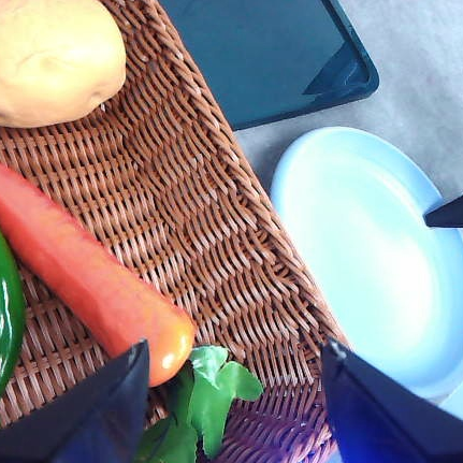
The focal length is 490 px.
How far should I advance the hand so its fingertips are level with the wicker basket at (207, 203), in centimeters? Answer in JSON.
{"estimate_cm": 16.2}
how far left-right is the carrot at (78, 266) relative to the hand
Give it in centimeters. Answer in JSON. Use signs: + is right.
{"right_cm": -7.3}
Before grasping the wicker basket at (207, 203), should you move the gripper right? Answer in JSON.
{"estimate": false}
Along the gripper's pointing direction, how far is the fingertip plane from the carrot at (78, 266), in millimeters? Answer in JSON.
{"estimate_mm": 102}
